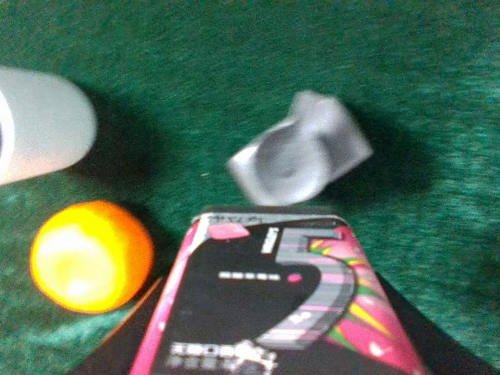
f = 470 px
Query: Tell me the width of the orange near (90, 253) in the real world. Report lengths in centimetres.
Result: The width across the orange near (90, 253) works out to 7.7 cm.
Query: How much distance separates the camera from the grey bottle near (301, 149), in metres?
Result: The camera sees the grey bottle near (301, 149) at a depth of 0.231 m.
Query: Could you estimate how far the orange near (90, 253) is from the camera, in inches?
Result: The distance from the camera to the orange near (90, 253) is 11.9 in.
